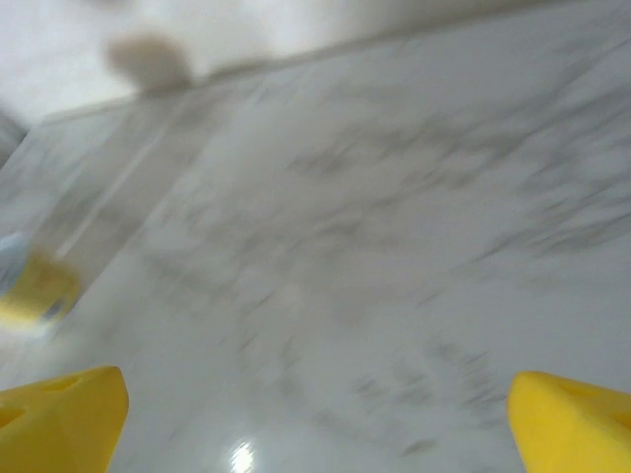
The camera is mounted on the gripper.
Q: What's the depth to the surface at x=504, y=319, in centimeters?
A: That's 23.2 cm.
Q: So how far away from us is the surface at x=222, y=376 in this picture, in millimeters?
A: 281 mm from the camera.
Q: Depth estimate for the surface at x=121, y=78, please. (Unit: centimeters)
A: Maybe 55.8 cm.
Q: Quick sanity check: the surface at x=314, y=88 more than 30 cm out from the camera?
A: yes
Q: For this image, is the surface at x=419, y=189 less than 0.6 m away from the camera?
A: yes
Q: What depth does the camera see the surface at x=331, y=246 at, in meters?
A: Estimated at 0.307 m.
